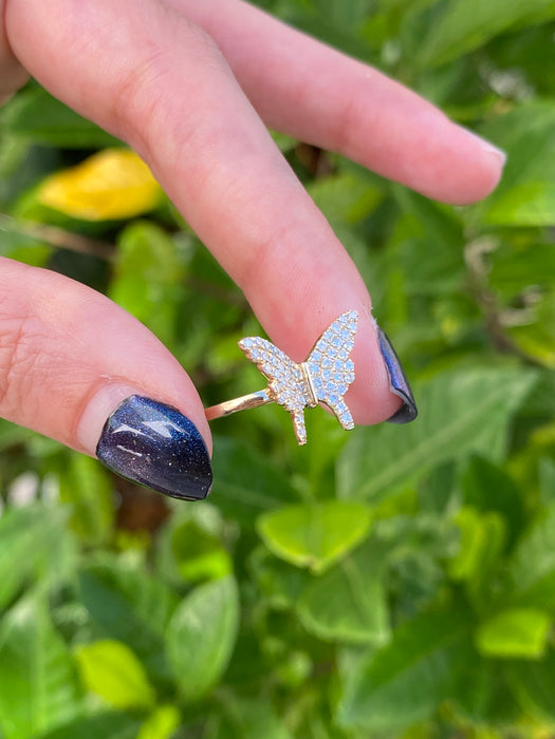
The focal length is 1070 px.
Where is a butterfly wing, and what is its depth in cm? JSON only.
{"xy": [334, 365], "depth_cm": 13.2}
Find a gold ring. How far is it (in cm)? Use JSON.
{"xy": [301, 377], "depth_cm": 13.2}
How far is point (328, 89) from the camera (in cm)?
16.8
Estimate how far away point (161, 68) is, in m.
0.148
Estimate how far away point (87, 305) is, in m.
0.124
